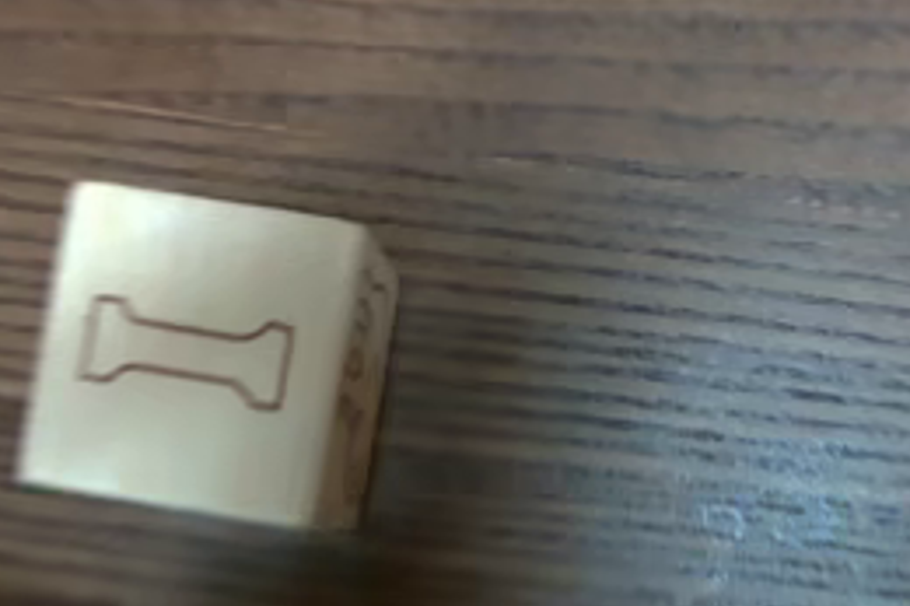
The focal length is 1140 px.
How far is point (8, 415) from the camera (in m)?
0.14
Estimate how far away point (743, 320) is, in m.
0.14
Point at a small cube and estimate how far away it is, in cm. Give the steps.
Position in the image: (218, 317)
Endpoints: (187, 510), (236, 206)
Apparent size = √((236 − 187)² + (510 − 206)²) = 308 px
True size ≈ 3.0 cm
Distance = focal length × true size ÷ apparent size = 1140 × 3.0 ÷ 308 = 11.1 cm
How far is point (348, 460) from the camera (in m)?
0.12
